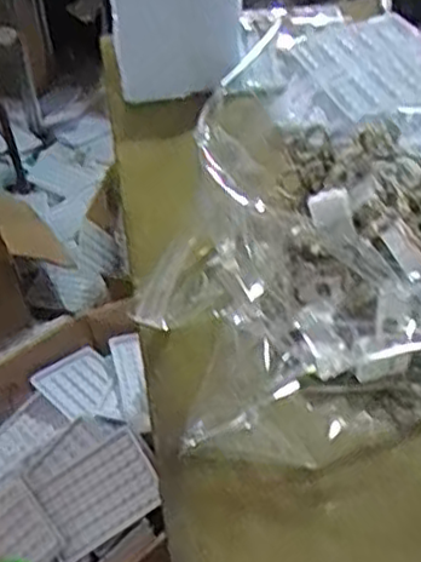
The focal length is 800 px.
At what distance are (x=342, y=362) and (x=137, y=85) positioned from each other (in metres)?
0.31

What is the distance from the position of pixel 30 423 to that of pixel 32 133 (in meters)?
1.12

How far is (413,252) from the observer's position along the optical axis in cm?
38.2

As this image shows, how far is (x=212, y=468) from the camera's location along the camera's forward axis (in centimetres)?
36.2

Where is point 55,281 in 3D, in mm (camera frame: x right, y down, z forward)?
(-277, 1, 1426)

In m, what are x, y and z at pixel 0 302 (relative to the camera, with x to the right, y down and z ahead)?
(-0.361, 0.036, 1.377)

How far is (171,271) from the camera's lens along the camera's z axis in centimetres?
39.5

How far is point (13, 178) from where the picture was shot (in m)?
1.67

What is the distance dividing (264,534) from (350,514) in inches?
1.51

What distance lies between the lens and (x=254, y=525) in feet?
1.14

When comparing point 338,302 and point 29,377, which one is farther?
point 29,377

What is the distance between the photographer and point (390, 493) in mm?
357

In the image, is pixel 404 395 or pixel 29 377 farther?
pixel 29 377

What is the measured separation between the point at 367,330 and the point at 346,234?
0.167 feet

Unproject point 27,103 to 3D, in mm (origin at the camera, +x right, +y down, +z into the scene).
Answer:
(-421, -407, 1823)

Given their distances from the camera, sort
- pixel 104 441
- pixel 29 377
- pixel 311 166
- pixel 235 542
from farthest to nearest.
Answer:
pixel 29 377
pixel 104 441
pixel 311 166
pixel 235 542

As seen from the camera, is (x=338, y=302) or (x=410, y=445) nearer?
(x=410, y=445)

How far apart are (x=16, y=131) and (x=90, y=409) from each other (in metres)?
1.13

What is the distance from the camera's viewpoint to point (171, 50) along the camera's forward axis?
60.0 cm

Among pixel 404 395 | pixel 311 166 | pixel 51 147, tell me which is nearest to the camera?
pixel 404 395

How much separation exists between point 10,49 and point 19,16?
27.0cm

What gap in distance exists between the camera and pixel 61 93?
197.5 cm

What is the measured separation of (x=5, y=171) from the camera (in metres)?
1.65
